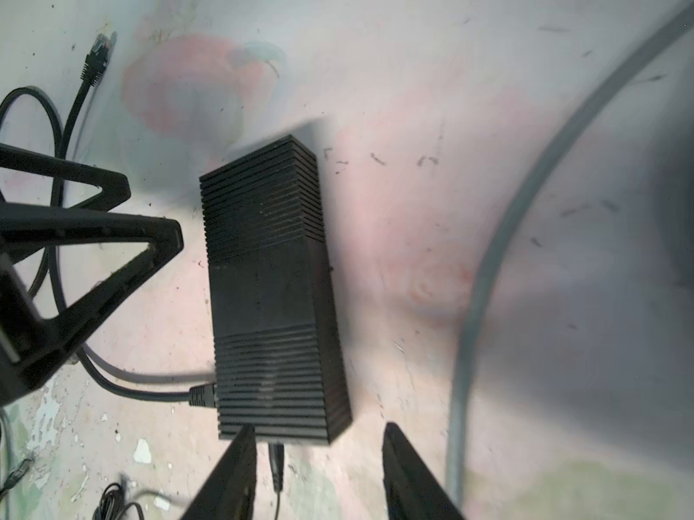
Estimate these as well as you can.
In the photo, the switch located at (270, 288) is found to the left of the gripper.
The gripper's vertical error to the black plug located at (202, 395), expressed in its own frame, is 0.054 meters down.
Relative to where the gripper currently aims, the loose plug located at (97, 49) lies 0.201 meters to the left and 0.139 meters up.
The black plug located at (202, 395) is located 0.106 meters from the end effector's fingertips.
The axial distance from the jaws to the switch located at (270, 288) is 0.068 meters.
